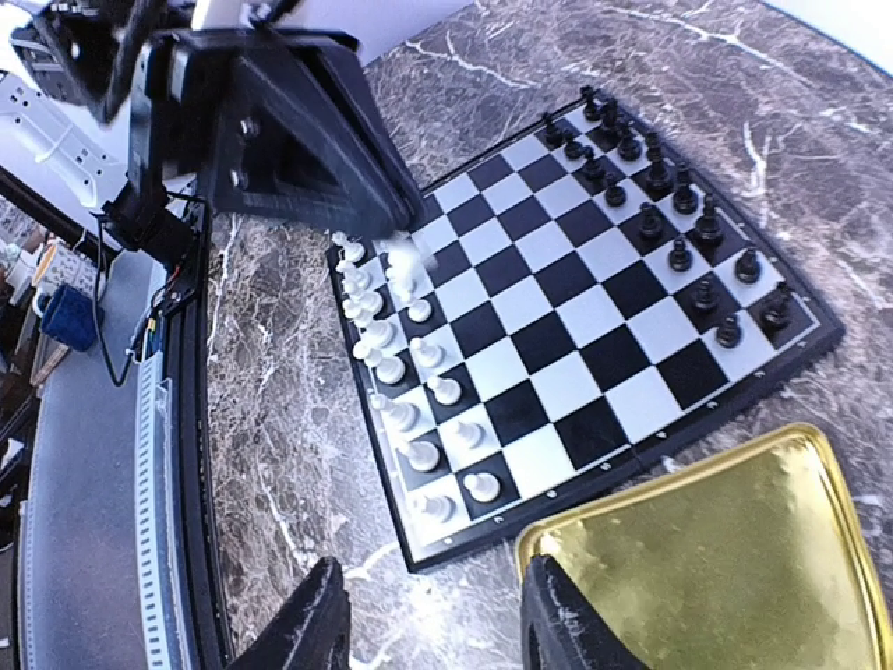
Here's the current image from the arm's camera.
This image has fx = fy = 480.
| Image vertical correction to aim the fingers at the gold tray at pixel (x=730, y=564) | Down. |
| lens-to-white pawn at pixel (x=448, y=391) distance | 283 mm. |
| fingertip-to-chessboard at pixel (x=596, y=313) distance | 211 mm. |
| lateral correction for the white chessman at pixel (x=401, y=415) | Left. |
| the white chessman at pixel (x=401, y=415) z-depth | 287 mm. |
| forward distance from the fingertips along the tool axis to the gold tray | 60 mm. |
| lateral move to align with the gold tray | Right by 148 mm. |
